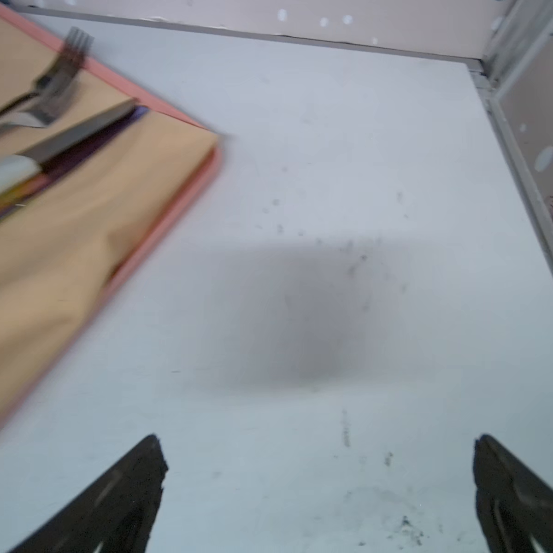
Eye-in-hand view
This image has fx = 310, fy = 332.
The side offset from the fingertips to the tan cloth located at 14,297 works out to 17.6 centimetres to the left.
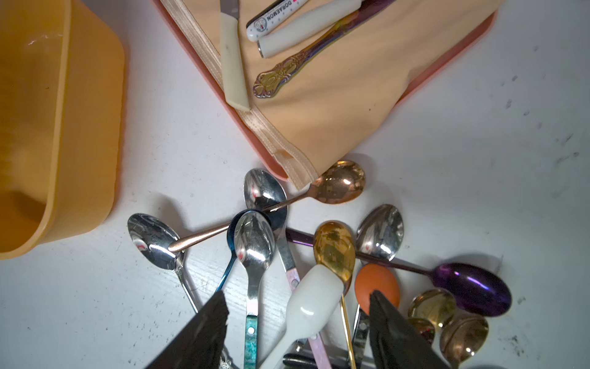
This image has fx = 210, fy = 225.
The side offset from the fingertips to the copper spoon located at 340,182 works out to 4.2 centimetres to the right.
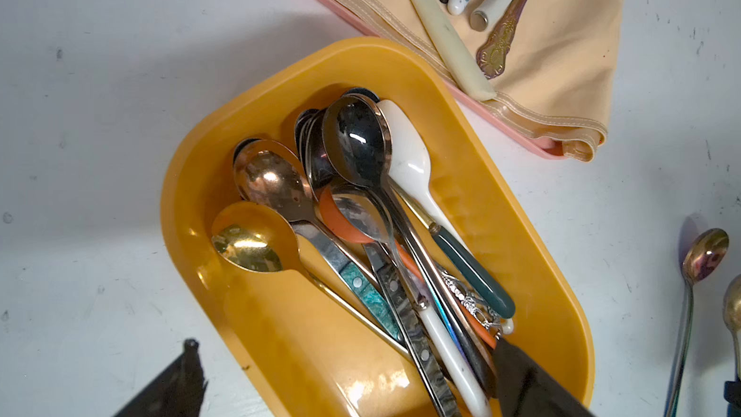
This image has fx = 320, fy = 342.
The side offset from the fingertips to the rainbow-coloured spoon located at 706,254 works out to 34.9 centimetres to the right.
